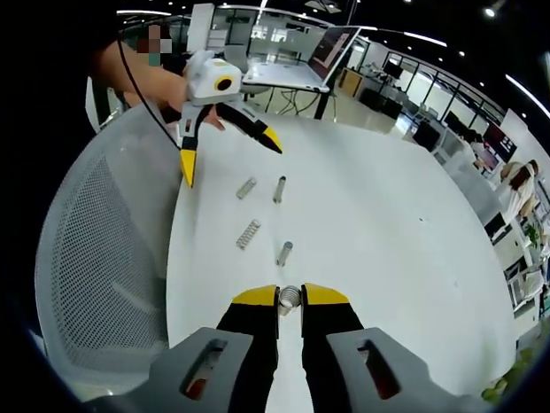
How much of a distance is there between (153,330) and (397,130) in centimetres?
486.4

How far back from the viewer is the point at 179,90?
0.236 metres

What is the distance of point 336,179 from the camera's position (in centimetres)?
43.9

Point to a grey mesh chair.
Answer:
(109, 260)

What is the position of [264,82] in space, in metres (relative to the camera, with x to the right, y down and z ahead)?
(-0.035, -0.361, 0.463)

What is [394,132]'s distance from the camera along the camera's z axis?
3.295m

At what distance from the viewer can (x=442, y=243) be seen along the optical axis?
14.51 inches

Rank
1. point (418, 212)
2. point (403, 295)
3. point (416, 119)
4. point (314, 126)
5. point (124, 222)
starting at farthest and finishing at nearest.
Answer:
1. point (416, 119)
2. point (314, 126)
3. point (418, 212)
4. point (403, 295)
5. point (124, 222)

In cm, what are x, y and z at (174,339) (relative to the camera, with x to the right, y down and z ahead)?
(-13.3, 17.4, 17.3)

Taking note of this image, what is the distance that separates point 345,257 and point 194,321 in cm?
26.1

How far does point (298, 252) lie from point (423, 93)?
20.598 feet

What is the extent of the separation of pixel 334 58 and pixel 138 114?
0.539 meters

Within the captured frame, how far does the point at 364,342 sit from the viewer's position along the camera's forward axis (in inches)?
1.91

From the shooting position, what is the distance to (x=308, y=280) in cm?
26.6

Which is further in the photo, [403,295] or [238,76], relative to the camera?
[403,295]

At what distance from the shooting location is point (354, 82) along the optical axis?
387.7cm

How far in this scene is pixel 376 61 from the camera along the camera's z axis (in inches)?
142.11

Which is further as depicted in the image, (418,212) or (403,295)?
(418,212)
